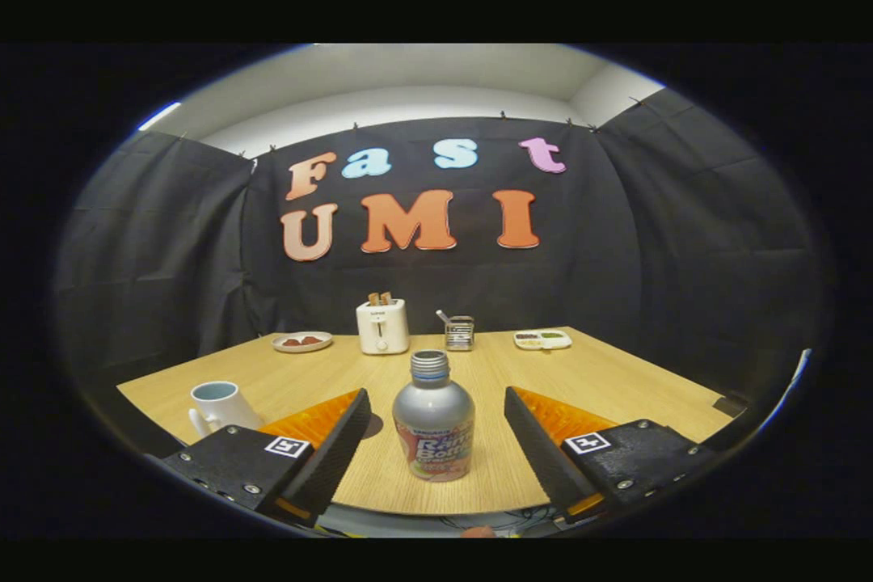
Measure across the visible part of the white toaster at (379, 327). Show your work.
True size ≈ 13.6 cm
Opposite edges: (359, 331), (407, 324)
Size in pixels = √((407 − 359)² + (331 − 324)²) = 49 px
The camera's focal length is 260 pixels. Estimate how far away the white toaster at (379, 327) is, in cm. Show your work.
Distance = focal length × true size / size in pixels = 260 × 13.6 / 49 = 72.2 cm
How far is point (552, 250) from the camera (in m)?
0.890
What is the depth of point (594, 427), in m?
0.081
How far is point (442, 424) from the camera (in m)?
0.181
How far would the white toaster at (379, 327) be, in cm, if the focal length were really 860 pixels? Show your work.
Distance = focal length × true size / size in pixels = 860 × 13.6 / 49 = 238.7 cm
